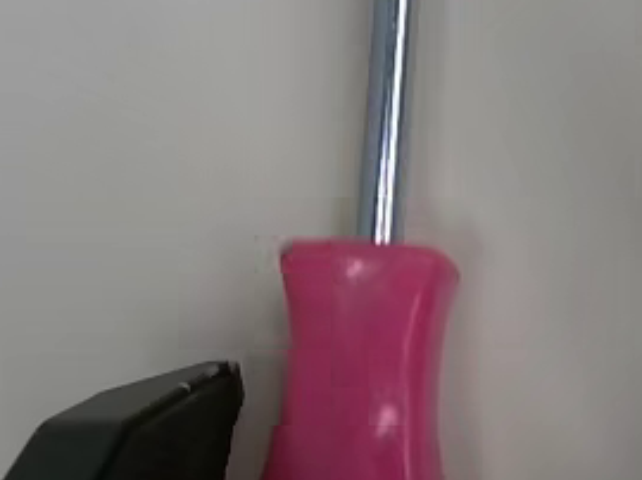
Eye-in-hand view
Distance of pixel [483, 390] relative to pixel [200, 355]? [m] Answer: 0.032 meters.
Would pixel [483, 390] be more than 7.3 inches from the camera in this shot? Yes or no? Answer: No.
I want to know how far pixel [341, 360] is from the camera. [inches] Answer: 3.6 inches.
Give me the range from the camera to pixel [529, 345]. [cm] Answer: 9.8 centimeters.
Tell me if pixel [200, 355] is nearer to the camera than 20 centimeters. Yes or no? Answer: Yes.
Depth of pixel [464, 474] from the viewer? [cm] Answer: 9.8 centimeters.
